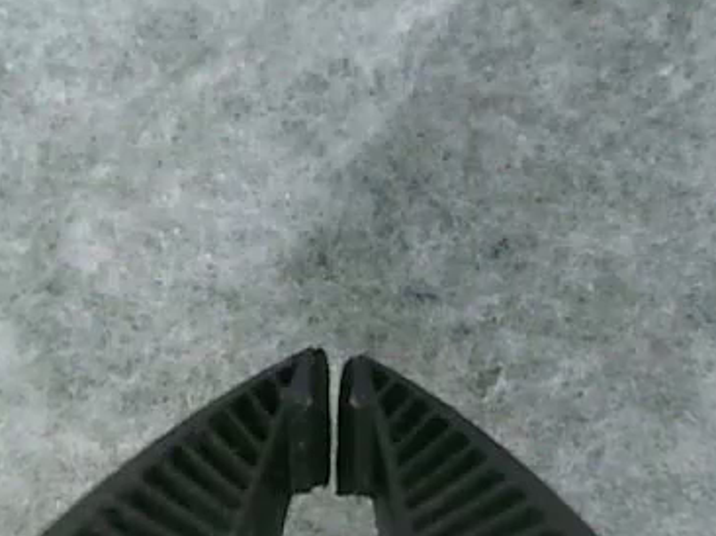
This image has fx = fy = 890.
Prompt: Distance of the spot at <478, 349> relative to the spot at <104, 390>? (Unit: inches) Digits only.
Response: 2.4

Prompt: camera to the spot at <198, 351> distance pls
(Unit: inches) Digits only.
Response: 5.8

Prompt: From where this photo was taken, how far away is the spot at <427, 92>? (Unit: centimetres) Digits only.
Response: 14.4

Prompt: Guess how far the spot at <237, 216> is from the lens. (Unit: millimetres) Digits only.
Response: 145

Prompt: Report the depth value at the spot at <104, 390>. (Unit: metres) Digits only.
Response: 0.148

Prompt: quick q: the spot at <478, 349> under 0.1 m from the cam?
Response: nope

